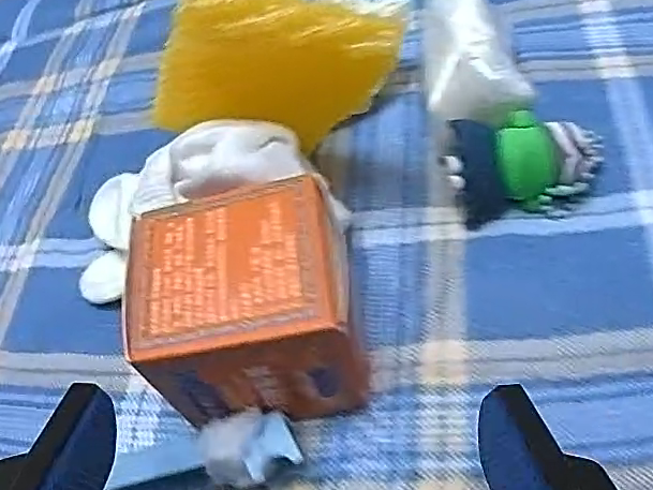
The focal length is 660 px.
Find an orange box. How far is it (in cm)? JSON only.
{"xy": [237, 318], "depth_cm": 13.9}
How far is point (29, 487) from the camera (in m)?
0.08
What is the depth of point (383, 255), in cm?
19.4
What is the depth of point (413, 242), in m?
0.19
